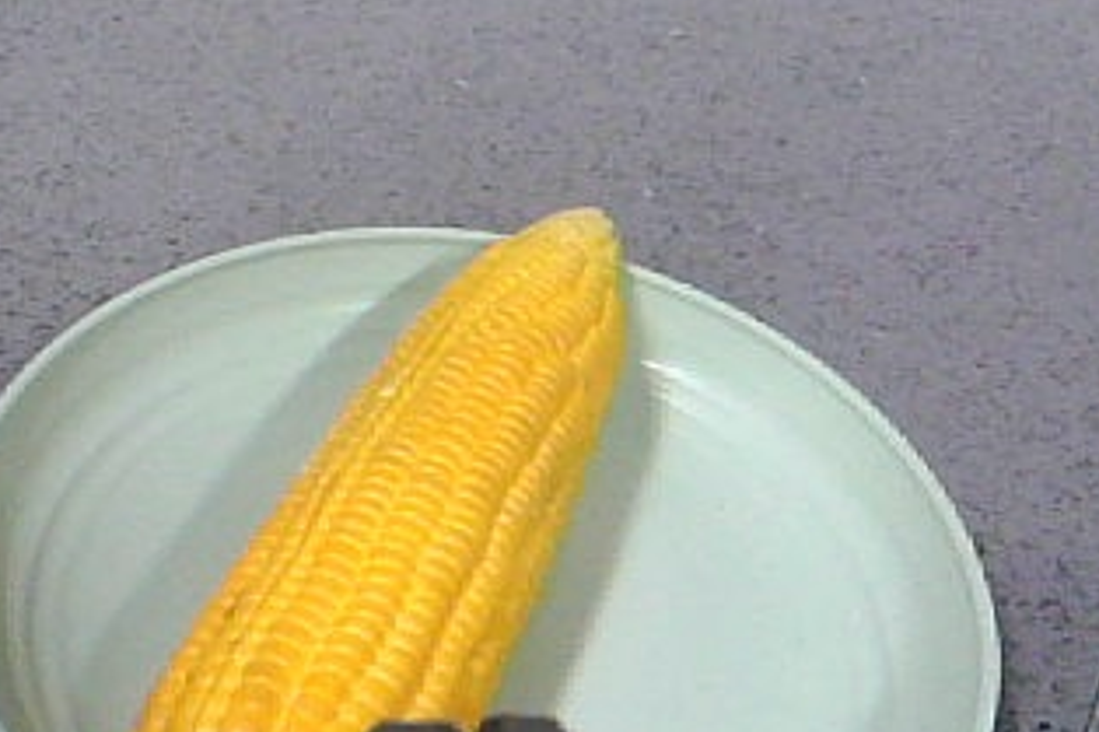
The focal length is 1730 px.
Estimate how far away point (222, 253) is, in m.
0.396
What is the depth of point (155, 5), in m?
0.474
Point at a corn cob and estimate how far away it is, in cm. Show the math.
Pixel: (383, 593)
Edge pixels: (297, 476), (517, 631)
Size in pixels = sqrt((517 - 297)**2 + (631 - 476)**2) = 269 px
True size ~ 4.8 cm
Depth = focal length * true size / size in pixels = 1730 * 4.8 / 269 = 30.9 cm
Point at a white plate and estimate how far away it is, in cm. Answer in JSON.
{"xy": [764, 653], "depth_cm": 31.5}
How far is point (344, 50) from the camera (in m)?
0.470
